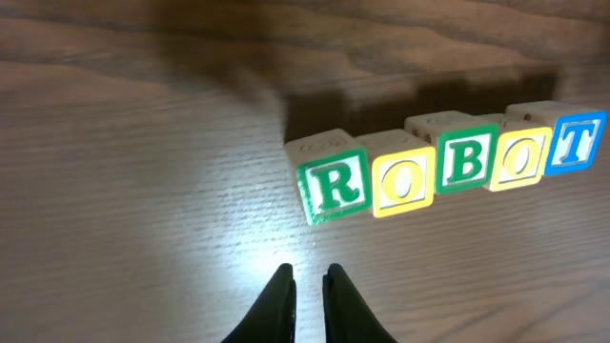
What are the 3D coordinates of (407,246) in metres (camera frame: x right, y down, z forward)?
(0.062, 0.046, 0.191)

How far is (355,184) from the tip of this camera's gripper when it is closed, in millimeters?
48

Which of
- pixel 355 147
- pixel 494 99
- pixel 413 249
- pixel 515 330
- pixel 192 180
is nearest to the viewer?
pixel 355 147

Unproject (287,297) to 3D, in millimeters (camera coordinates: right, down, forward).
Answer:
(-5, 31, 76)

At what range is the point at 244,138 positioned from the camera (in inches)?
5.66

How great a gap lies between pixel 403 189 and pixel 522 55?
101mm

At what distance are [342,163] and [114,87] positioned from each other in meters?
0.097

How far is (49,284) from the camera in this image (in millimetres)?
149

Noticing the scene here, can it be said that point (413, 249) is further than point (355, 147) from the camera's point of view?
Yes

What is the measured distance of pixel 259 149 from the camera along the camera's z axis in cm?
14.7

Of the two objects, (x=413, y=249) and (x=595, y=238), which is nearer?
(x=413, y=249)

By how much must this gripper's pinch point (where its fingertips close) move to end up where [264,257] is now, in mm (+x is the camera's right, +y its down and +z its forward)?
(-23, 14, 76)

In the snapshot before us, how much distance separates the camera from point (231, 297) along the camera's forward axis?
0.176 metres

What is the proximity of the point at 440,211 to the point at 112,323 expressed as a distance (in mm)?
196

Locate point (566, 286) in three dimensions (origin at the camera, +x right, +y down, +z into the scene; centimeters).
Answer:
(20.7, 9.1, 24.4)

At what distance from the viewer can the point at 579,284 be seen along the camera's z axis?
247 mm

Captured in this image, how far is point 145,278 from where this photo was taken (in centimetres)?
16.0

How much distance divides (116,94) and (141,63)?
0.017 meters

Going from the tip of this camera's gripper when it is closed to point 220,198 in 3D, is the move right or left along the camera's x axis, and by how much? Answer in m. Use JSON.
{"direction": "left", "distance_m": 0.041}

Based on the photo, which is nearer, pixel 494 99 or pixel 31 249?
pixel 31 249

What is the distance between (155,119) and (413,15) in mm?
123

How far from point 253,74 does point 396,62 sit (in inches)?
2.65

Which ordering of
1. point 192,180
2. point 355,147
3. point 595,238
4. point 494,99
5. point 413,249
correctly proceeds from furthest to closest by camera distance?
point 595,238 > point 413,249 > point 494,99 > point 192,180 > point 355,147

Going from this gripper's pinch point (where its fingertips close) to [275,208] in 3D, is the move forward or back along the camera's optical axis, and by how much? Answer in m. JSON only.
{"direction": "forward", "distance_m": 0.066}

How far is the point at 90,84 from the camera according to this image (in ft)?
0.399

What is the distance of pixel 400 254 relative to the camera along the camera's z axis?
0.633ft

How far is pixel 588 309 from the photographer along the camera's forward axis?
0.865 feet
